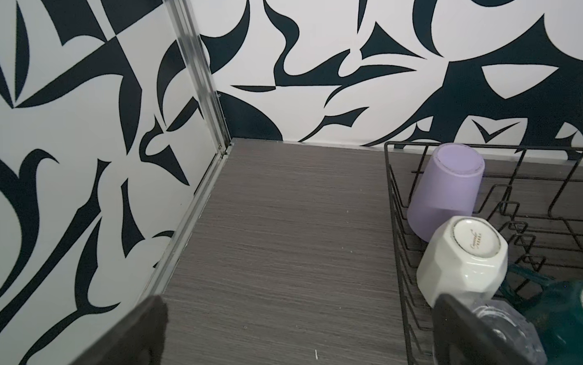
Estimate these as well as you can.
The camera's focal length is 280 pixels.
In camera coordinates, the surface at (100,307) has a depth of 0.395 meters.
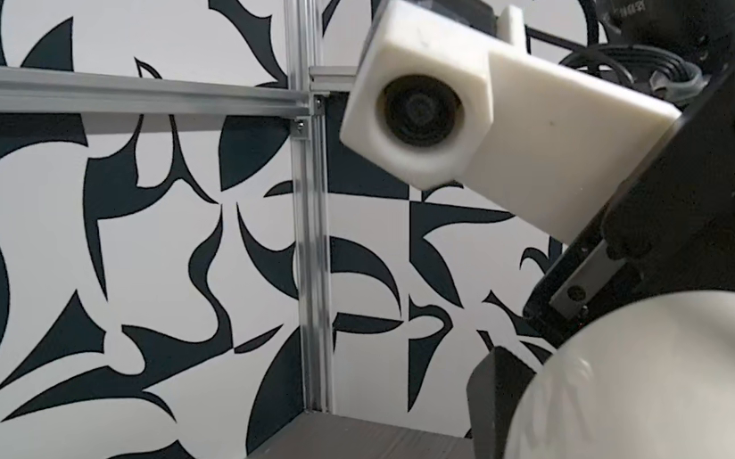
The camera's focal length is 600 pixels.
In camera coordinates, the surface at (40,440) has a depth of 0.592 meters.
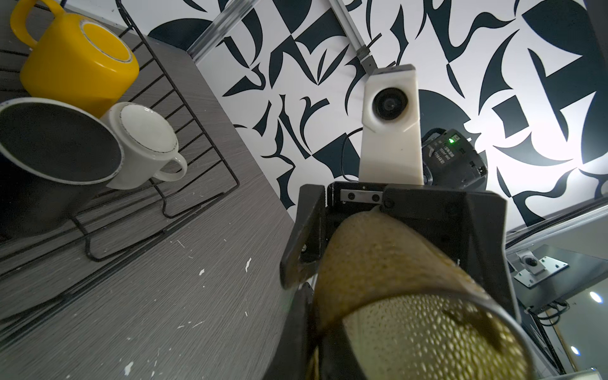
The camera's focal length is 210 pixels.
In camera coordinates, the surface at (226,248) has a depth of 0.439 meters.
